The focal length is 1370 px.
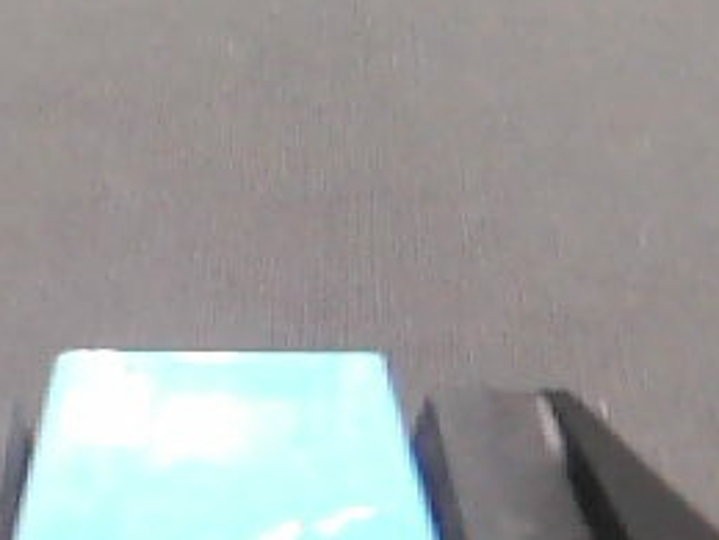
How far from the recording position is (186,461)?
0.343ft

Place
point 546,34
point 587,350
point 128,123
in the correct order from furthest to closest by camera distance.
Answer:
point 546,34, point 128,123, point 587,350

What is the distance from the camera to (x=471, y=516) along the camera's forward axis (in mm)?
101

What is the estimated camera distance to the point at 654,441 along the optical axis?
16.61 inches

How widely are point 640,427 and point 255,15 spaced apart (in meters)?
0.239

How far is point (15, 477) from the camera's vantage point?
0.101 meters

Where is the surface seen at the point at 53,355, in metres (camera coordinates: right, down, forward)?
(-0.096, 0.027, 0.430)

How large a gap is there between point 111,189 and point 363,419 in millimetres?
386

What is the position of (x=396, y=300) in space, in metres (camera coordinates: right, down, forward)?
(0.012, 0.010, 0.455)

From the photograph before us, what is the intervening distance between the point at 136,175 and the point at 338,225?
0.251ft

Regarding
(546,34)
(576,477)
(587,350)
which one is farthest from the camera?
(546,34)

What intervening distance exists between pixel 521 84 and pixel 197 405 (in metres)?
0.441

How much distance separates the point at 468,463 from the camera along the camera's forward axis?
4.17 inches

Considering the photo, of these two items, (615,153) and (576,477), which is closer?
(576,477)

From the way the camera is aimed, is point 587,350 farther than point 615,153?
No

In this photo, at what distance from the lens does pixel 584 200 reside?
493mm

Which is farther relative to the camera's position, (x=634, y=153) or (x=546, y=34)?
(x=546, y=34)

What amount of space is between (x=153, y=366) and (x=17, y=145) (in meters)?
0.402

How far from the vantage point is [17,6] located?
22.03 inches

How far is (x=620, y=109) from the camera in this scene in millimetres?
529

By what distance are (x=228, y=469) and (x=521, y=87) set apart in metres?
0.446

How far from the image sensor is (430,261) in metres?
0.468

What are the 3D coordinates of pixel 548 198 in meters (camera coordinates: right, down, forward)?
(0.066, -0.026, 0.493)
